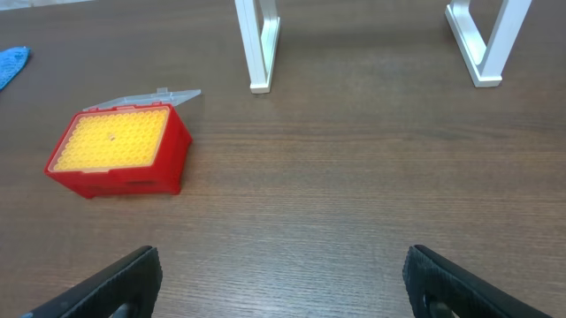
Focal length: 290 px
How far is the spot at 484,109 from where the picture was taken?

33.5 cm, roughly.

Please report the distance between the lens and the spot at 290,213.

Roughly 29.7 cm.

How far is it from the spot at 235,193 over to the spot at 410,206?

About 18.1 cm.

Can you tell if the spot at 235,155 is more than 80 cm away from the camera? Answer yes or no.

No.

